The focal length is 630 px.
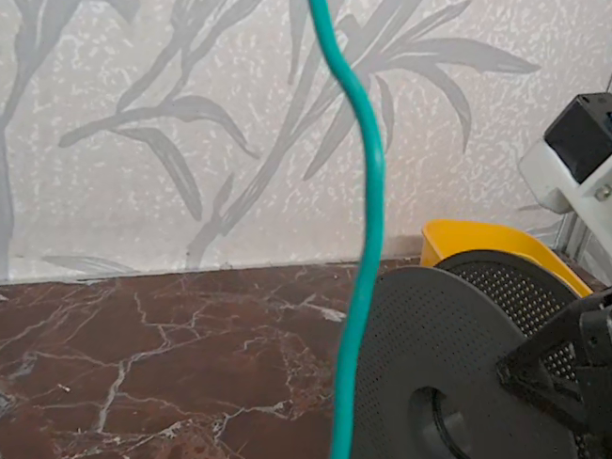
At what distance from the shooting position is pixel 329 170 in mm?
788

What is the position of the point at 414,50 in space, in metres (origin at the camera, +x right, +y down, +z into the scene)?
(0.134, -0.205, 0.766)

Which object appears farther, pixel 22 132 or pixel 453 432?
pixel 22 132

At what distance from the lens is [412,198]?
0.863m

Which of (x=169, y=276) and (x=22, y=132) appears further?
(x=169, y=276)

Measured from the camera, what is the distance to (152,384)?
0.551 metres

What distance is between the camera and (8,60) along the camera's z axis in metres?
0.594

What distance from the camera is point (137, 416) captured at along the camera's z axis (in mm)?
516

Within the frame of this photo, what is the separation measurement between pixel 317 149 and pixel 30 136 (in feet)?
1.038

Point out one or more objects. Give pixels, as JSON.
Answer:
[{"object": "thin green cable", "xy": [374, 196]}]

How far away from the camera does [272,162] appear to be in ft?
2.464

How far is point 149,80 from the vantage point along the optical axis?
0.653 meters

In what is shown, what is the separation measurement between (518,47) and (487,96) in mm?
71

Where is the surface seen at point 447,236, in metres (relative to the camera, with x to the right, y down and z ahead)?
(0.181, 0.008, 0.802)

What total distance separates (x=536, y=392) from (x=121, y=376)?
0.361 meters

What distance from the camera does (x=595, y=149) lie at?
270 mm

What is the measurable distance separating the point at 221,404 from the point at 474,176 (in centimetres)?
51.2

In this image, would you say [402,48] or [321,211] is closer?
[402,48]
